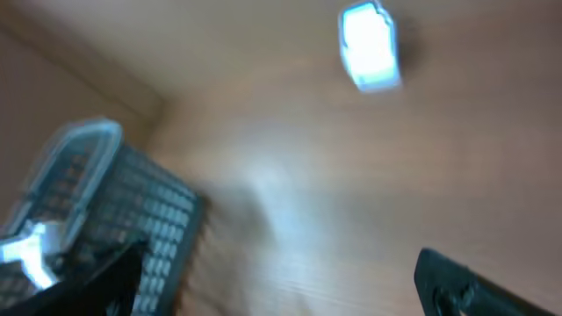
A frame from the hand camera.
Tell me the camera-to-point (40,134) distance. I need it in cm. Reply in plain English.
Around 82.9 centimetres.
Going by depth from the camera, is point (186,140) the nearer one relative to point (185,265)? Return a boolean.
false
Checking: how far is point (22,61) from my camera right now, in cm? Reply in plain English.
80.1 centimetres.
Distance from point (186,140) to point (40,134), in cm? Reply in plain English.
I'd say 41.5 centimetres.
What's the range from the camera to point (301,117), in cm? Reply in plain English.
About 67.6 centimetres from the camera.
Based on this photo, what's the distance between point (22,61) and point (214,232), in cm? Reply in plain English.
Straight line: 74.4 centimetres.
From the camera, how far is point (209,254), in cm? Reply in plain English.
63.0 centimetres from the camera.
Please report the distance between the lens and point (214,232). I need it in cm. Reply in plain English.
Roughly 65.3 centimetres from the viewpoint.
